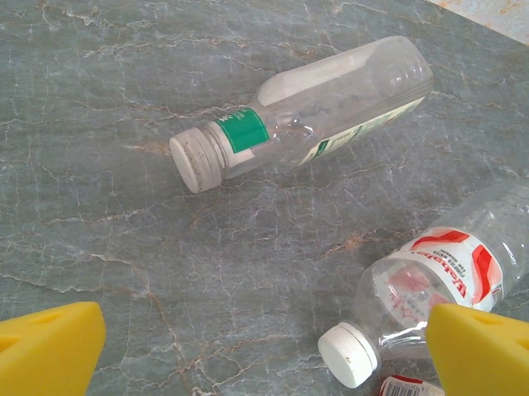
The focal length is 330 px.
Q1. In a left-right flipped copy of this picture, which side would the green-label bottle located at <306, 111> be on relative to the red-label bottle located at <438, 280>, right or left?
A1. right

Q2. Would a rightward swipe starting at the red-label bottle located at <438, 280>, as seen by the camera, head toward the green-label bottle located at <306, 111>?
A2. no

